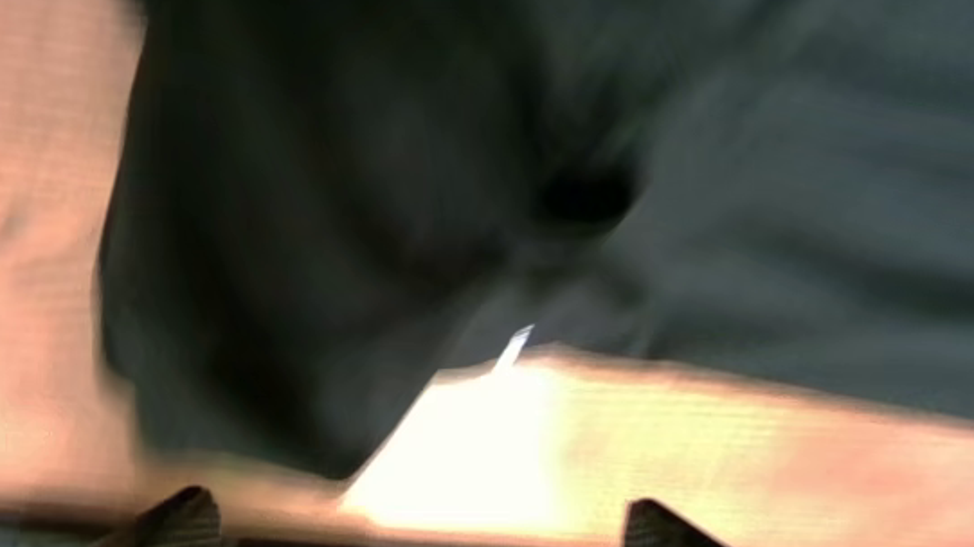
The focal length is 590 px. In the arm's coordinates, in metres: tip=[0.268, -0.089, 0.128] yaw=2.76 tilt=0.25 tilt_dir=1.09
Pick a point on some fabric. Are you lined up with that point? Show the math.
Fabric: pixel (400, 146)
Going straight down, the gripper lands at: (434, 154)
Gap right in the image ≈ -0.012 m
Gap up in the image ≈ 0.003 m
Image right, in the arm's axes = (cos(yaw), sin(yaw)) = (cos(2.76), sin(2.76)) = (-0.928, 0.372)
Image up, in the arm's axes = (-sin(yaw), cos(yaw)) = (-0.372, -0.928)
Move = gap right * image right + gap up * image up = -0.012 * (-0.928, 0.372) + 0.003 * (-0.372, -0.928) = (0.010, -0.007) m
Target = tip + move = (0.268, -0.089) + (0.010, -0.007) = (0.278, -0.096) m
Length of the move = sqrt(0.010^2 + (-0.007)^2) = 0.012 m
Lined up (within 0.02 m)? 0.012 < 0.02, so yes
